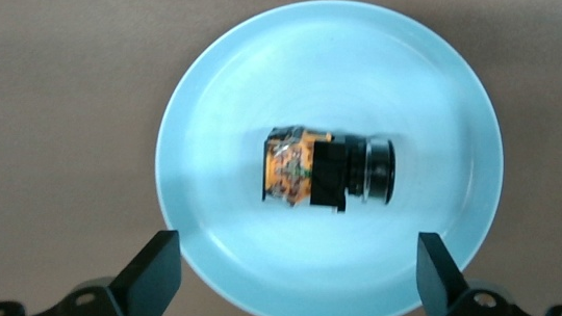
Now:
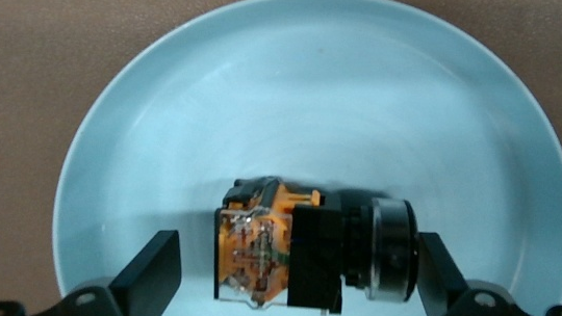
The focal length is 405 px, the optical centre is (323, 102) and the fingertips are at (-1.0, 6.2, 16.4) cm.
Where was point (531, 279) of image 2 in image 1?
[476, 193]
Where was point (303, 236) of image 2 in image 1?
[321, 159]
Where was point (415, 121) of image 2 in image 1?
[398, 89]
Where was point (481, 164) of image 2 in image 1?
[442, 120]
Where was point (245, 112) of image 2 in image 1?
[280, 81]
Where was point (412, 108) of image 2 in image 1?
[395, 81]
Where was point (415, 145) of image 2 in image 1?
[397, 105]
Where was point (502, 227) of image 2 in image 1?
[456, 161]
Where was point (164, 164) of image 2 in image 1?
[225, 117]
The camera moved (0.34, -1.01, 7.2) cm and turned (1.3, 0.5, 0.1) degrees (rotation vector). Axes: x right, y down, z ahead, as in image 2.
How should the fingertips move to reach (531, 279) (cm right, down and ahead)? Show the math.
In image 1: (476, 193)
Lens distortion: small
With the camera's turn undone = (476, 193) rotated by (-1.3, -0.5, -0.1) degrees = (473, 202)
Shift in y = 202 − 279 = -77 px
Pixels from centre = 202 − 102 = 100 px
Depth = (focal length × move down − pixels from centre × move ahead) ÷ shift = (405 × (-1.01) − 100 × 7.2) ÷ (-77) = (-409.05 − 720) ÷ (-77) = -1129.05 ÷ (-77) = 14.7 cm
Right of the camera = (x − centre x) × depth ÷ focal length = (531 − 323) × 14.7 ÷ 405 = 7.5 cm
Down from the camera = (y − centre y) × depth ÷ focal length = (279 − 102) × 14.7 ÷ 405 = 6.4 cm
Offset = (right, down, depth) − fingertips = (7.5, 6.4, 14.7) − (-1.0, 6.2, 16.4) = (8.5, 0.2, -1.7) cm
Would the fingertips close on that exact spot? no
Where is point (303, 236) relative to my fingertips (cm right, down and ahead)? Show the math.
In image 1: (321, 159)
Lens distortion: small
With the camera's turn undone = (321, 159) rotated by (-1.3, -0.5, -0.1) degrees = (318, 168)
Shift in y = 168 − 236 = -68 px
Pixels from centre = 168 − 102 = 66 px
Depth = (focal length × move down − pixels from centre × move ahead) ÷ shift = (405 × (-1.01) − 66 × 7.2) ÷ (-68) = (-409.05 − 475.2) ÷ (-68) = -884.25 ÷ (-68) = 13.0 cm
Right of the camera = (x − centre x) × depth ÷ focal length = (303 − 323) × 13.0 ÷ 405 = -0.6 cm
Down from the camera = (y − centre y) × depth ÷ focal length = (236 − 102) × 13.0 ÷ 405 = 4.3 cm
Offset = (right, down, depth) − fingertips = (-0.6, 4.3, 13.0) − (-1.0, 6.2, 16.4) = (0.4, -1.9, -3.4) cm
Would the fingertips close on that exact spot? no
